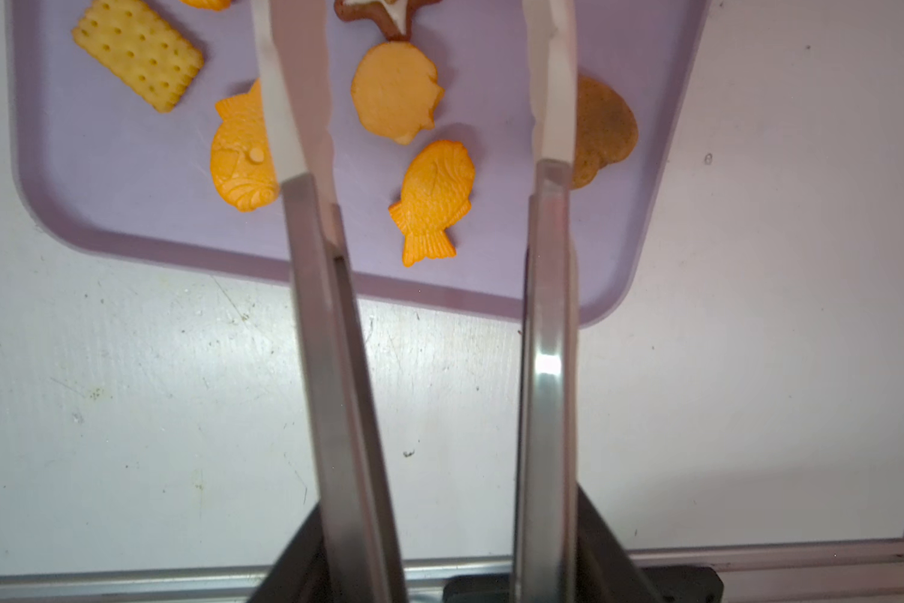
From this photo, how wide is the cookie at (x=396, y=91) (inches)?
Just about 1.6 in.
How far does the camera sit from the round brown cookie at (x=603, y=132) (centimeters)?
About 21.0 cm.
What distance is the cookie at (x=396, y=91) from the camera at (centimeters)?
About 19.6 cm from the camera.
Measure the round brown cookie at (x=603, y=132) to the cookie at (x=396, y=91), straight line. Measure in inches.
Straight line: 4.2 in.
